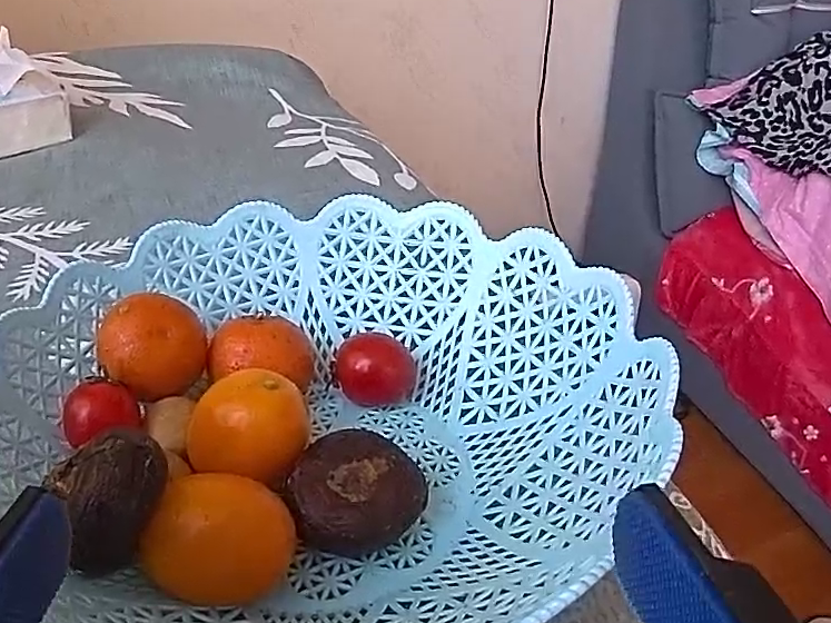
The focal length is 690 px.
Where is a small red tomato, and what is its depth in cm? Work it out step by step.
Pixel: (376, 374)
Opposite edges: (335, 369), (416, 369)
Size in the image = 416 - 335 = 81 px
Real size ~ 3.0 cm
Distance from the camera = focal length * real size / size in the image = 690 * 3.0 / 81 = 25.6 cm
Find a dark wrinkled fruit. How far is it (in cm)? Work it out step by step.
Pixel: (357, 490)
Opposite edges: (306, 449), (396, 539)
Size in the image = sqrt((396 - 306)**2 + (539 - 449)**2) = 127 px
Real size ~ 3.7 cm
Distance from the camera = focal length * real size / size in the image = 690 * 3.7 / 127 = 20.1 cm
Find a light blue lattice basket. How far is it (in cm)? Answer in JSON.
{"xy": [537, 415], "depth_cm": 22.2}
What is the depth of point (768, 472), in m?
1.160
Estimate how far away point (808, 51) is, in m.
1.260
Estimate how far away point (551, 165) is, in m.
1.681
